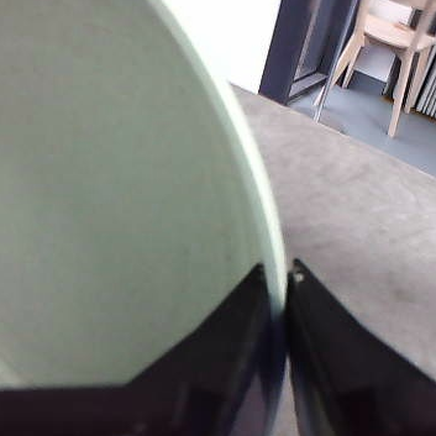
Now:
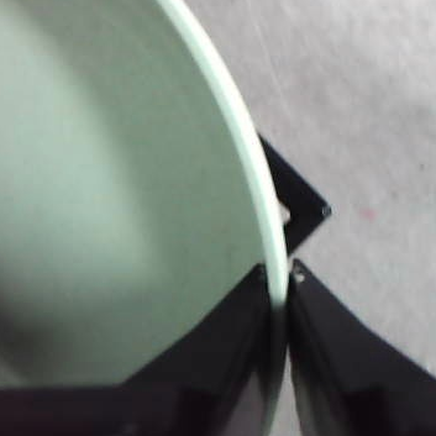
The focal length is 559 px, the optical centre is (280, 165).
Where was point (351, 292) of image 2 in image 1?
hidden
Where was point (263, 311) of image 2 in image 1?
on the gripper
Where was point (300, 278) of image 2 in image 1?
on the gripper
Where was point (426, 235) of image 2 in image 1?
hidden
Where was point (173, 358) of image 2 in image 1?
on the gripper
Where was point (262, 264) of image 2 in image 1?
on the gripper
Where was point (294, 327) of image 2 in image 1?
on the gripper
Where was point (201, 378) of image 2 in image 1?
on the gripper
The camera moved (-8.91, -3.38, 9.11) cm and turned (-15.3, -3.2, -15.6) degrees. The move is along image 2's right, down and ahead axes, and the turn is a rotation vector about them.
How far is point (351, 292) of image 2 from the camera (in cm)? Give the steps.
Match in image 1: hidden, so can't triangulate
Estimated depth ≈ 35.7 cm
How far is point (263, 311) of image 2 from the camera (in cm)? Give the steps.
Match in image 1: it moves with the camera, so can't triangulate
Estimated depth ≈ 10.7 cm
